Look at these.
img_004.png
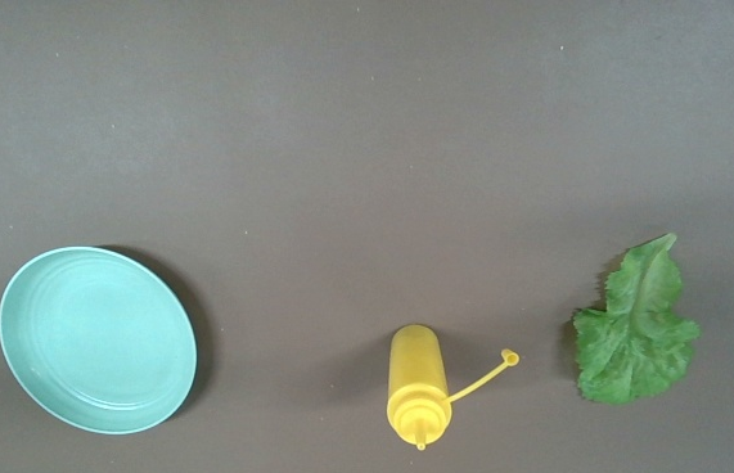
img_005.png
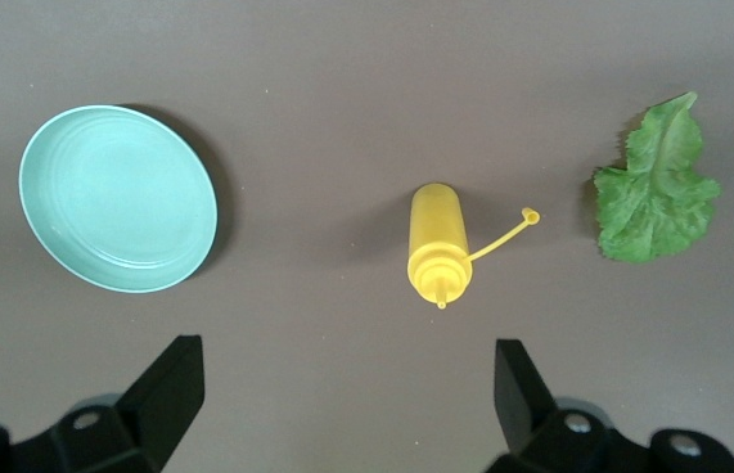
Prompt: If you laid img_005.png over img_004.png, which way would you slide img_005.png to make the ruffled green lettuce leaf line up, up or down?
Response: down

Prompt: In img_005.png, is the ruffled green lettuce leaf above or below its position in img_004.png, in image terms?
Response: above

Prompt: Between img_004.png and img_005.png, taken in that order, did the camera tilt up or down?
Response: down

